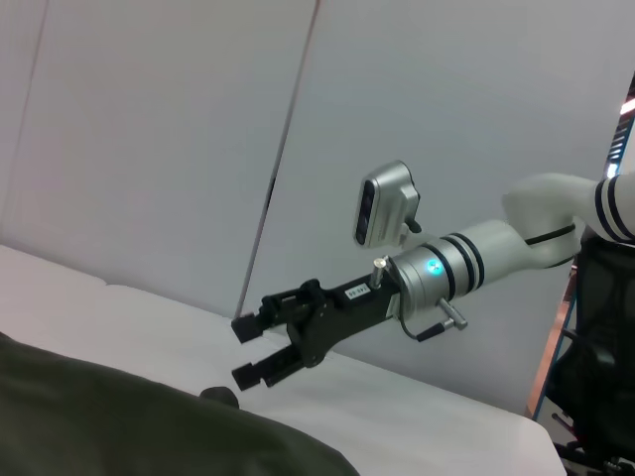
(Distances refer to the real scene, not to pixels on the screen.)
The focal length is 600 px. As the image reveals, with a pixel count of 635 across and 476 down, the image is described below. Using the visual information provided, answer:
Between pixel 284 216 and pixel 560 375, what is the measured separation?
5.554 feet

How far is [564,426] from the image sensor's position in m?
2.166

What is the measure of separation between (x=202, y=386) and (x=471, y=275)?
0.909 ft

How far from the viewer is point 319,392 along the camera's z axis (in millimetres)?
649

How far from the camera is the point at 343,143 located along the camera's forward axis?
0.805 meters

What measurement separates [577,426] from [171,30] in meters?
1.824

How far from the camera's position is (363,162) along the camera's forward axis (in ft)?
2.628

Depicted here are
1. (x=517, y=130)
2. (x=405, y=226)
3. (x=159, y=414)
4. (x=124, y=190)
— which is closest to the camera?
(x=159, y=414)

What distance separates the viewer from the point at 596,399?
77.49 inches

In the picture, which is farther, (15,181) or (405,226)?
(15,181)

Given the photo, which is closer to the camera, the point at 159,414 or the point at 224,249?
the point at 159,414

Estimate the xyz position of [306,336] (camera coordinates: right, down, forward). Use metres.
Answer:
(-0.004, 0.083, 0.528)

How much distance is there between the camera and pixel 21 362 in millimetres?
513

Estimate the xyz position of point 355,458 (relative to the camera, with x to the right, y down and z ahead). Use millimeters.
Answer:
(38, 185, 519)

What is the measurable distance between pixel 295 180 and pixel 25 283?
364 millimetres

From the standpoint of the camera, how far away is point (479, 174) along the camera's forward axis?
77.3 cm

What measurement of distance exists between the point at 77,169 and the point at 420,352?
1.809 feet

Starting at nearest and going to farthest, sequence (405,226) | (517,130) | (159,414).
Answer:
(159,414) → (405,226) → (517,130)

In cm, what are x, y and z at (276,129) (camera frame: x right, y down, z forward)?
(-4.7, -15.4, 82.3)

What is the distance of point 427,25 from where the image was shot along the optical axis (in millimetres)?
777

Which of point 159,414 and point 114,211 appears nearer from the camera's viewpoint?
point 159,414

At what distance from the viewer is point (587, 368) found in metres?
2.026
